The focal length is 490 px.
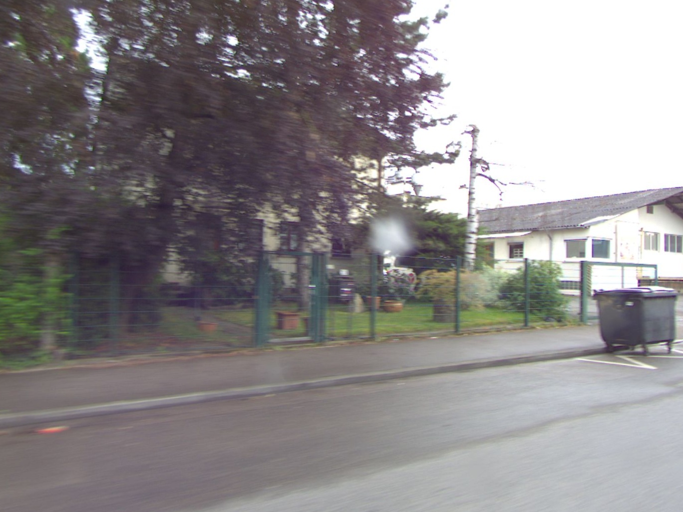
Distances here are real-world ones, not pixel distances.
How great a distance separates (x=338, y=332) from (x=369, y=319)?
2.09m

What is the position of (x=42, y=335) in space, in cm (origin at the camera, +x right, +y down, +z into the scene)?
(-429, 109, 663)

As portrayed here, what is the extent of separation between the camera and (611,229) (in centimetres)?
2950

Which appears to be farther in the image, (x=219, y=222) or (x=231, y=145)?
(x=219, y=222)

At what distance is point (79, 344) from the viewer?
7.42 meters

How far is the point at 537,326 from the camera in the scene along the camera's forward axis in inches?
495

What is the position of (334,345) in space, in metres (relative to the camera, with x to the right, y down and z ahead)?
(-0.16, 1.56, 8.98)

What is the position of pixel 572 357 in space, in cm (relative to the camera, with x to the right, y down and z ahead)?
(427, 181, 964)

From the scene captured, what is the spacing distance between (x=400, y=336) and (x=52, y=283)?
672 cm

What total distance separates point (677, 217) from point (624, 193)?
7750mm

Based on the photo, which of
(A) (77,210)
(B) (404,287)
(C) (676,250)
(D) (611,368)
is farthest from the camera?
(C) (676,250)

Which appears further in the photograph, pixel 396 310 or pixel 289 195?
pixel 396 310

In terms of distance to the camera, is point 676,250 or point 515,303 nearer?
point 515,303

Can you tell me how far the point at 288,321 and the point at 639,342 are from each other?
707 centimetres

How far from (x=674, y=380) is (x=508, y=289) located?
822 centimetres

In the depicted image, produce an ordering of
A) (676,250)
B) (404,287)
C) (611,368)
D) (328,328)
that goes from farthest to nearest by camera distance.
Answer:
1. (676,250)
2. (404,287)
3. (328,328)
4. (611,368)

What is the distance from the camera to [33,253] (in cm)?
747

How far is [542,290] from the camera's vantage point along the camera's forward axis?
14726 millimetres

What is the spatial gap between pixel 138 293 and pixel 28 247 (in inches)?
84.4

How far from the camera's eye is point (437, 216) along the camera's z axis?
60.8ft

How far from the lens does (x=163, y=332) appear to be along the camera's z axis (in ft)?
27.8

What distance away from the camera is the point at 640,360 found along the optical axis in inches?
361

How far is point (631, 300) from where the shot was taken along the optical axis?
34.0ft
